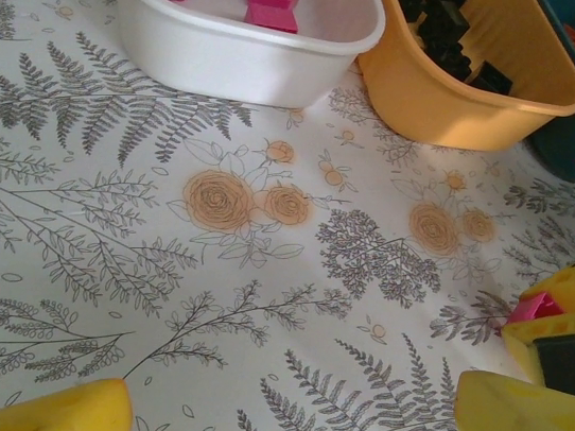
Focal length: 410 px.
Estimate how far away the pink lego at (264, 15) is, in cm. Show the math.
True span ≈ 3.3 cm
Endpoints: (247, 11), (295, 22)
Apparent span = sqrt((295 - 247)^2 + (22 - 11)^2) = 49 px
Depth = focal length * true span / apparent span = 410 * 3.3 / 49 = 27.6 cm
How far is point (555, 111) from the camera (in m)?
0.276
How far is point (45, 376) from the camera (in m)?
0.170
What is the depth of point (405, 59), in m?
0.263
